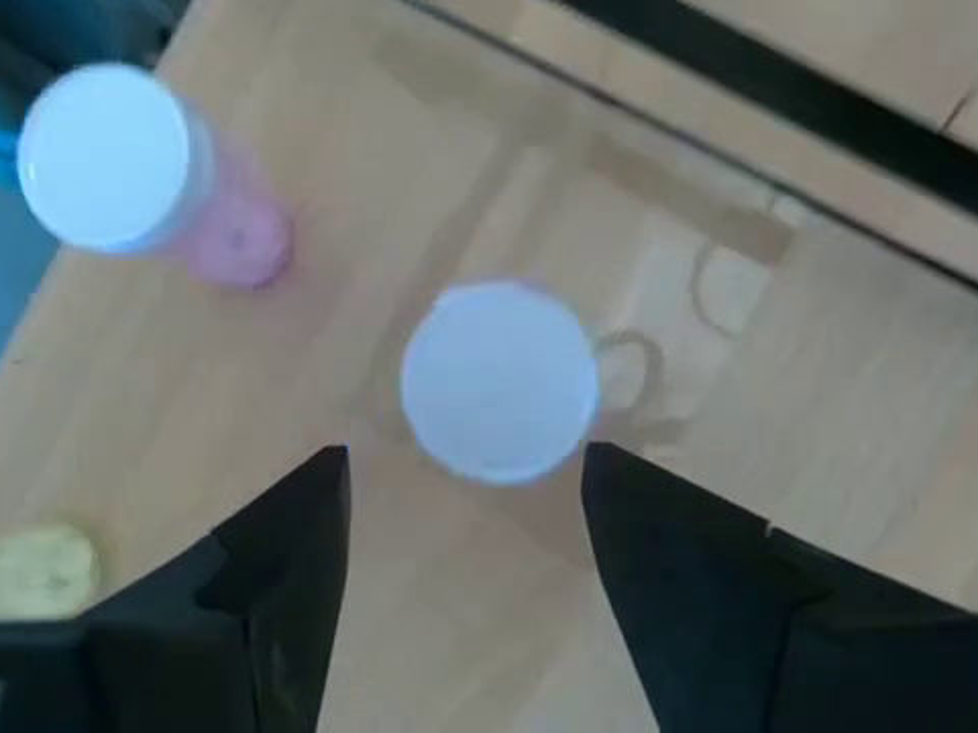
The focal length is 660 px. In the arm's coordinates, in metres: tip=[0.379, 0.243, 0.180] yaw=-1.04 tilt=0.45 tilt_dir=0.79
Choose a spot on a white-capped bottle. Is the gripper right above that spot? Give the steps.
White-capped bottle: pixel (500, 383)
Where the gripper would land: (476, 470)
Error right in the image ≈ 0.004 m
Error up in the image ≈ 0.014 m
Image right, in the arm's axes = (cos(yaw), sin(yaw)) = (cos(-1.04), sin(-1.04)) = (0.506, -0.862)
Image up, in the arm's axes = (-sin(yaw), cos(yaw)) = (0.862, 0.506)
Move = error right × image right + error up × image up = 0.004 × (0.506, -0.862) + 0.014 × (0.862, 0.506) = (0.014, 0.004) m
Target = tip + move = (0.379, 0.243) + (0.014, 0.004) = (0.393, 0.247) m
Distance to move = √(0.014² + 0.004²) = 0.015 m
Lined up (within 0.02 m)? 0.015 < 0.02, so yes
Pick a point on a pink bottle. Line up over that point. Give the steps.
Pink bottle: pixel (123, 165)
Where the gripper would land: (476, 470)
Error right in the image ≈ -0.048 m
Error up in the image ≈ 0.044 m
Image right, in the arm's axes = (cos(yaw), sin(yaw)) = (cos(-1.04), sin(-1.04)) = (0.506, -0.862)
Image up, in the arm's axes = (-sin(yaw), cos(yaw)) = (0.862, 0.506)
Move = error right × image right + error up × image up = -0.048 × (0.506, -0.862) + 0.044 × (0.862, 0.506) = (0.014, 0.064) m
Target = tip + move = (0.379, 0.243) + (0.014, 0.064) = (0.393, 0.307) m
Distance to move = √(0.014² + 0.064²) = 0.066 m
Lined up before moving (within 0.02 m)? 0.066 ≥ 0.02, so no
